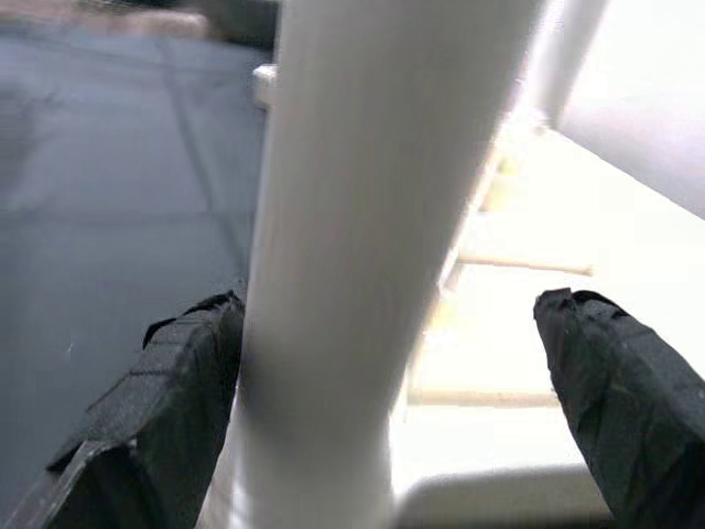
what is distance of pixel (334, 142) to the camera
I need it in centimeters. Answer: 6.7
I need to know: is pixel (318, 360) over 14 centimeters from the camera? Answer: no
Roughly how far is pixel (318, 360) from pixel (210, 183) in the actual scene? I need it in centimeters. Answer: 29.4
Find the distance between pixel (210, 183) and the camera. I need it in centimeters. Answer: 34.8
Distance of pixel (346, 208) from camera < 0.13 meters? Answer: yes
